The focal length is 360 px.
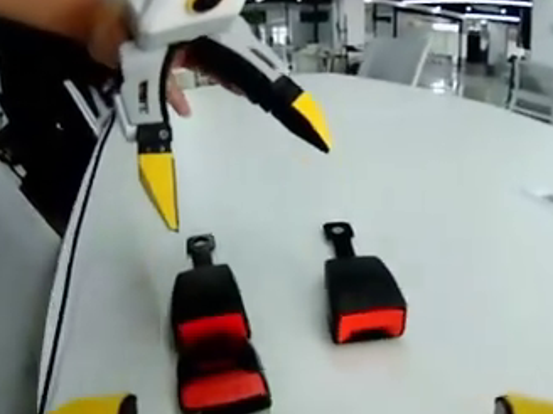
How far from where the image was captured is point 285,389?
18.7 centimetres

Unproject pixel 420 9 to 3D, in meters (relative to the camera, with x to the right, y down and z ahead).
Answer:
(2.436, -3.569, 5.201)

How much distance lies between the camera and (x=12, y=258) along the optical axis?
279 millimetres

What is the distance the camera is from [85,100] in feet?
3.376

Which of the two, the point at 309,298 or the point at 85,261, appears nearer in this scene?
the point at 309,298

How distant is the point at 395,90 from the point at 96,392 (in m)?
1.311

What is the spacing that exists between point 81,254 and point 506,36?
6216 millimetres

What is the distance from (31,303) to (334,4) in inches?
255.99

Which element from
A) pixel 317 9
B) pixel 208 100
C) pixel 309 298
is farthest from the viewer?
pixel 317 9

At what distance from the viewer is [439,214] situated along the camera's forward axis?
0.366 metres

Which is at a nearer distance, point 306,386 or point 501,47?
point 306,386

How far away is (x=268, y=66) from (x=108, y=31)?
0.402 feet

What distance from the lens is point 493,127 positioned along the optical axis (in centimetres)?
74.1

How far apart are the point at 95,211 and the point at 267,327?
32.1 centimetres

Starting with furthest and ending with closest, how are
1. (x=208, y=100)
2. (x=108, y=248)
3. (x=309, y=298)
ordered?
(x=208, y=100) → (x=108, y=248) → (x=309, y=298)

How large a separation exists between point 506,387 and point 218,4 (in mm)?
301

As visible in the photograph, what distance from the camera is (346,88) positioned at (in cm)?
125.9

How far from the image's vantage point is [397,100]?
1031mm

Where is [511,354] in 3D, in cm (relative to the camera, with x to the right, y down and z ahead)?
(15.8, 9.6, 18.6)

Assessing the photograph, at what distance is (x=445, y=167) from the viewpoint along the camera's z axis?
0.496 meters

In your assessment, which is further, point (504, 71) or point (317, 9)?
point (317, 9)

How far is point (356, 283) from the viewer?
0.740 ft

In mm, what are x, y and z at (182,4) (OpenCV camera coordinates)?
(-58, -124, 185)
